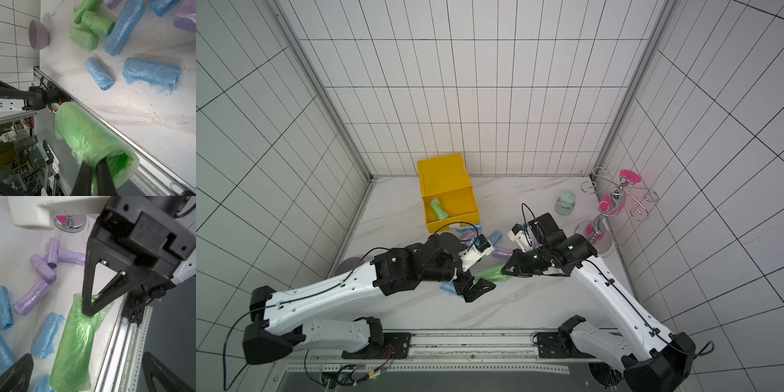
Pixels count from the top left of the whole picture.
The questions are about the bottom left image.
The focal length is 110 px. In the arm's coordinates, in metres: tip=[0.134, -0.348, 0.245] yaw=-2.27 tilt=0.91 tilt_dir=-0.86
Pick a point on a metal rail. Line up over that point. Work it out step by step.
Metal rail: at (118, 348)
Where the gripper would land: (78, 354)
Gap right in the picture: about 0.147 m
Gap up in the picture: about 0.004 m
Picture right, in the arm's axes = (cos(yaw), sin(yaw)) = (cos(-2.27), sin(-2.27)) = (-0.644, -0.765)
Picture up, in the arm's axes = (-sin(yaw), cos(yaw)) = (0.765, -0.644)
Move = gap right * picture right + gap up * picture up = 0.147 * (-0.644, -0.765) + 0.004 * (0.765, -0.644) = (-0.092, -0.115) m
New position = tip + move = (0.134, -0.348) + (-0.092, -0.115) = (0.042, -0.463) m
Length of the move = sqrt((-0.092)^2 + (-0.115)^2) = 0.147 m
Lined up to begin with (within 0.02 m)? 0.147 >= 0.02, so no
